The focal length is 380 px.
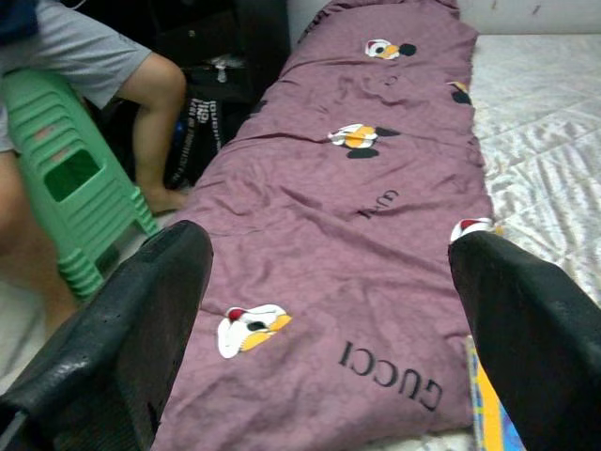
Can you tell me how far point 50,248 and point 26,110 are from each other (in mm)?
307

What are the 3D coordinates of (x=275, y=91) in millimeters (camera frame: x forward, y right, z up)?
(948, -65, 328)

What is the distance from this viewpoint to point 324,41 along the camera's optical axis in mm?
1093

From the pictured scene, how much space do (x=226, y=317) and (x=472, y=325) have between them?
0.371 meters

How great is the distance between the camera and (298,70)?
101.0 centimetres

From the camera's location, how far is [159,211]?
47.98 inches

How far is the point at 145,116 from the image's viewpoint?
1013 mm

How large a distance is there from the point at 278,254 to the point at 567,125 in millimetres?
649

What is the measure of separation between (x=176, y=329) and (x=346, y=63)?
103.8cm

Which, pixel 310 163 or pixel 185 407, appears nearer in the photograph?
pixel 185 407

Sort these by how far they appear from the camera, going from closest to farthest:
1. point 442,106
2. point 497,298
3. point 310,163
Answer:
point 497,298, point 310,163, point 442,106

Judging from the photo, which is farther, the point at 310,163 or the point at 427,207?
the point at 310,163

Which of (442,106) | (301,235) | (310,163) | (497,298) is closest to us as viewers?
(497,298)

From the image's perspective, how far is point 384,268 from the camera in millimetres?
477

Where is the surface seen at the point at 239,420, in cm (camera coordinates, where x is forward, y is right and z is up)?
(30.6, -5.0, -15.9)

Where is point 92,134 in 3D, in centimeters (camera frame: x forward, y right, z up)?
(95.9, -53.0, 22.4)

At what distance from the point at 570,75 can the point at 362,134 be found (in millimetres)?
594

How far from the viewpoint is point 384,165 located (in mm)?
664

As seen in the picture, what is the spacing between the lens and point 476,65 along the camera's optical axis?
1.032 metres

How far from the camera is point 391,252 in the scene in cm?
49.3

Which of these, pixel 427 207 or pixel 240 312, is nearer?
pixel 240 312

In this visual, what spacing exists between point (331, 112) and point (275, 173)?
0.259 meters

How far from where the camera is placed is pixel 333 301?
39.2cm
